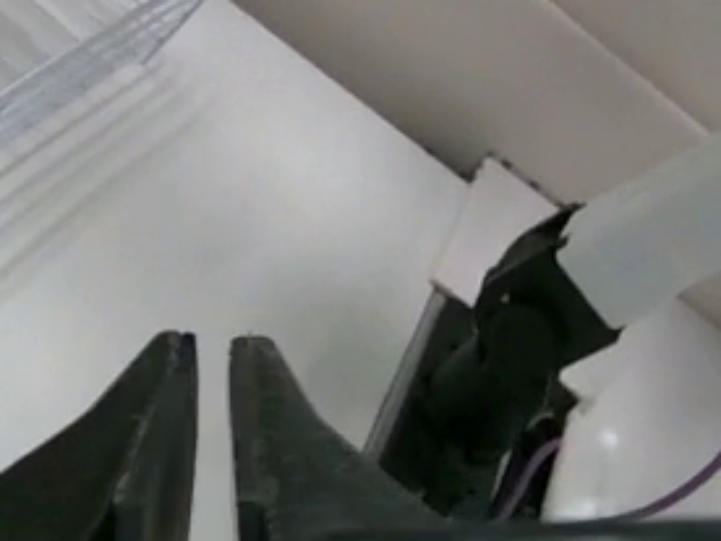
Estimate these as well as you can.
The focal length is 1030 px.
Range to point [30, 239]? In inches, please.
21.4in
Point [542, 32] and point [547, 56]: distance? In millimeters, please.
20mm
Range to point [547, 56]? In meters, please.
0.811m
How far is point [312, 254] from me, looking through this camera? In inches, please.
26.6in
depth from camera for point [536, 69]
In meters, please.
0.819m
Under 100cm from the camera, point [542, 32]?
Yes
